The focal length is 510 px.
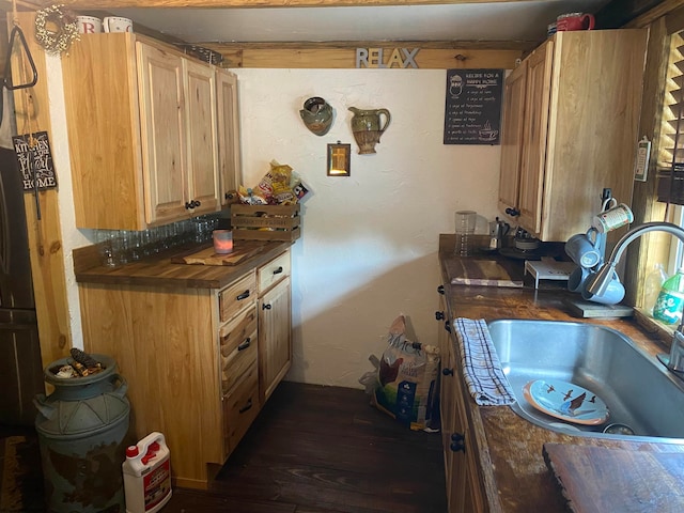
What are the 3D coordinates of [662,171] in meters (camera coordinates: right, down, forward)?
(1.11, -0.29, 1.78)

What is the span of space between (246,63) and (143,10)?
34.5 inches

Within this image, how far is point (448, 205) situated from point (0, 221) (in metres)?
2.30

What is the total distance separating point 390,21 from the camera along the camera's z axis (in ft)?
8.25

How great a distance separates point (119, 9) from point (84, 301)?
48.8 inches

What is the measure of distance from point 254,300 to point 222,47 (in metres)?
1.57

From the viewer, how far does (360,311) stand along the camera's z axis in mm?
3264

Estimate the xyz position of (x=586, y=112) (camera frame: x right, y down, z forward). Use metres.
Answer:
(0.92, -0.54, 1.94)

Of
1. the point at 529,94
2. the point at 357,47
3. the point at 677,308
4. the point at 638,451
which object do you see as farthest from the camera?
the point at 357,47

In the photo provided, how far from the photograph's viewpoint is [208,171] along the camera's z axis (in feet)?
9.03

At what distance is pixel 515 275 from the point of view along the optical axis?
8.04 ft

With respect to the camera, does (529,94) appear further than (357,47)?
No

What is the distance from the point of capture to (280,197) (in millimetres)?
3025

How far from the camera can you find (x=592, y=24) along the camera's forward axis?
6.53 ft

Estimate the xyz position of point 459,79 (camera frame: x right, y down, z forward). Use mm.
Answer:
(661, -999, 2904)

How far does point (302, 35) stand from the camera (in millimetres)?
2855

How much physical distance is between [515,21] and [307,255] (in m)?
1.73

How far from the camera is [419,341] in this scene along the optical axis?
3.23 m

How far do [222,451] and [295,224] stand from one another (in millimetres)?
1336

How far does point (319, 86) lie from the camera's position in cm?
304

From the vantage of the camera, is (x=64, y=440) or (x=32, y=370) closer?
(x=64, y=440)

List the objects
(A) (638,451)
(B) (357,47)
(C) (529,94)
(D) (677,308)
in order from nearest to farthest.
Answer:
(A) (638,451)
(D) (677,308)
(C) (529,94)
(B) (357,47)

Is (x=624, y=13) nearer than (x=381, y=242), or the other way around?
(x=624, y=13)
